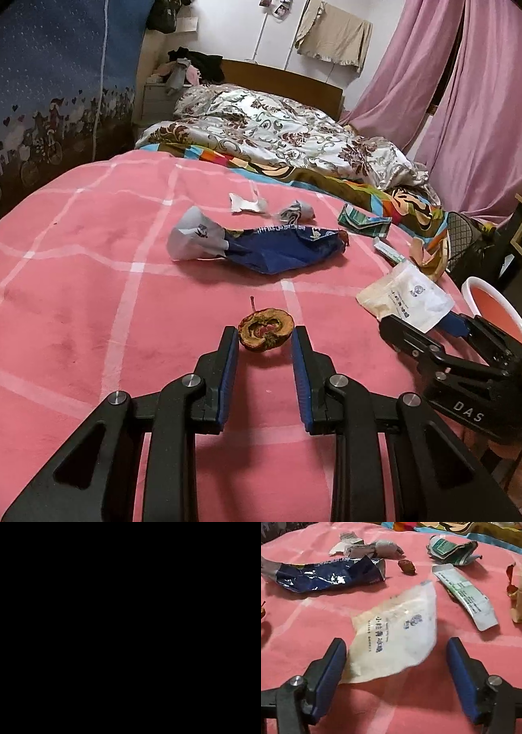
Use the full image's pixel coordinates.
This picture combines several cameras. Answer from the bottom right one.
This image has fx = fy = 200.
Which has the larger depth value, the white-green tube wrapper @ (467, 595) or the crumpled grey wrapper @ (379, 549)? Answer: crumpled grey wrapper
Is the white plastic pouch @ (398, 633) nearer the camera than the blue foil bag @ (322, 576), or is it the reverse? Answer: white plastic pouch
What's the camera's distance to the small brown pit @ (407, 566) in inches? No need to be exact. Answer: 8
